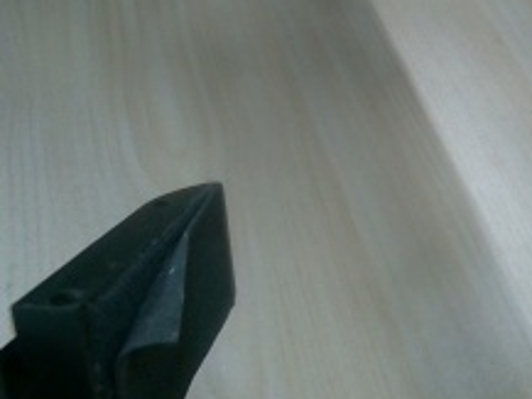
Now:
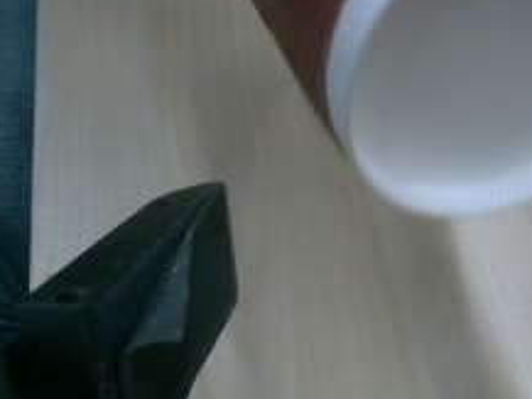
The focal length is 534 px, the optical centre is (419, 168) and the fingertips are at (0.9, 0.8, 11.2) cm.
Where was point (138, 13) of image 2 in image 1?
[81, 18]
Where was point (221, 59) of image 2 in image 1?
[170, 50]
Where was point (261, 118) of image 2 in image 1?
[216, 105]
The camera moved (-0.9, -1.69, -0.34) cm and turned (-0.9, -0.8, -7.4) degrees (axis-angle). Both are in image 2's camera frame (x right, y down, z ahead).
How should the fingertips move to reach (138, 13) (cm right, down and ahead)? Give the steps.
Same point in image 1: (81, 18)
Lens distortion: small
With the camera's turn undone = (81, 18) rotated by (0.9, 0.8, 7.4) degrees = (112, -32)
Parallax in y = -32 - 13 = -45 px
Pixels from centre = -32 - 168 = -200 px
Depth = (focal length * move down - pixels from centre * move ahead) / parallax = (534 * (-1.69) - (-200) * (-0.34)) / (-45) = (-902.46 - 68) / (-45) = -970.46 / (-45) = 21.6 cm
Right of the camera = (x - centre x) * depth / focal length = (138 - 419) * 21.6 / 534 = -11.4 cm
Down from the camera = (y - centre y) * depth / focal length = (13 - 168) * 21.6 / 534 = -6.3 cm
Offset = (right, down, depth) - fingertips = (-11.4, -6.3, 21.6) - (0.9, 0.8, 11.2) = (-12.3, -7.1, 10.4) cm
Would closing now pinch that exact spot? no
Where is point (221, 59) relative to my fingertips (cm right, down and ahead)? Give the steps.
Same point in image 1: (170, 50)
Lens distortion: small
With the camera's turn undone = (170, 50) rotated by (0.9, 0.8, 7.4) degrees = (196, 11)
Parallax in y = 11 - 59 = -48 px
Pixels from centre = 11 - 168 = -157 px
Depth = (focal length * move down - pixels from centre * move ahead) / parallax = (534 * (-1.69) - (-157) * (-0.34)) / (-48) = (-902.46 - 53.38) / (-48) = -955.84 / (-48) = 19.9 cm
Right of the camera = (x - centre x) * depth / focal length = (221 - 419) * 19.9 / 534 = -7.4 cm
Down from the camera = (y - centre y) * depth / focal length = (59 - 168) * 19.9 / 534 = -4.1 cm
Offset = (right, down, depth) - fingertips = (-7.4, -4.1, 19.9) - (0.9, 0.8, 11.2) = (-8.3, -4.9, 8.7) cm
Would closing now pinch that exact spot? no
